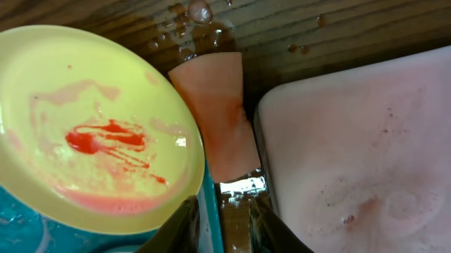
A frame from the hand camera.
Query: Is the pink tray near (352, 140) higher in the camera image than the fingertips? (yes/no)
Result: Yes
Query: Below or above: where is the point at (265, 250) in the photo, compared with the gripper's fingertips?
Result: Below
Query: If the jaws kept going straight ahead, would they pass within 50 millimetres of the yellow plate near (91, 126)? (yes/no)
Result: No
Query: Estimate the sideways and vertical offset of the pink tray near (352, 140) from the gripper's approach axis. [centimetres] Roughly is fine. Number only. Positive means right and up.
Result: (+11, -2)
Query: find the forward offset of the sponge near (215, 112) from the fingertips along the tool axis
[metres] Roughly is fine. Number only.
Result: 0.08
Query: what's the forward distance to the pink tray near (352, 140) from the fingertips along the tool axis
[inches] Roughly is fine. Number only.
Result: 4
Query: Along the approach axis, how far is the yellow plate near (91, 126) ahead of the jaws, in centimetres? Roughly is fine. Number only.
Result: 10
